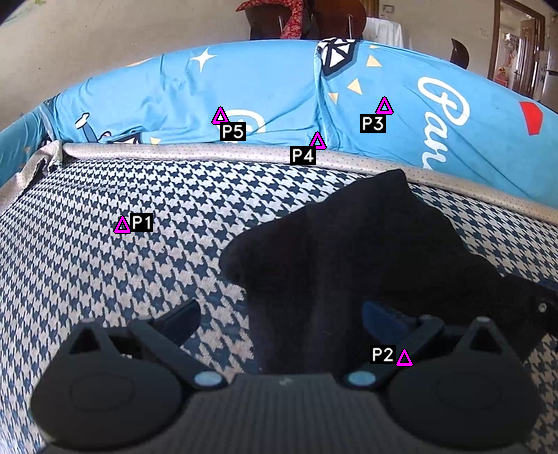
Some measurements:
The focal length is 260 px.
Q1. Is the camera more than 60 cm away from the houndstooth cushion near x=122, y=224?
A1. No.

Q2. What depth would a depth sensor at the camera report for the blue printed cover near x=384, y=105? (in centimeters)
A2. Approx. 29.6 cm.

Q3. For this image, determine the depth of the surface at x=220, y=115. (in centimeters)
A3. Approx. 35.7 cm.

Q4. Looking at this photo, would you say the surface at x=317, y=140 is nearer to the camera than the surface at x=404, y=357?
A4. No.

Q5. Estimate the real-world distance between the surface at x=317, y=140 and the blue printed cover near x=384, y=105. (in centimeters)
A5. Approx. 10.8 cm.

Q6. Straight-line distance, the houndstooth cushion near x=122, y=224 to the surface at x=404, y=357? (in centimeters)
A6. Approx. 31.8 cm.

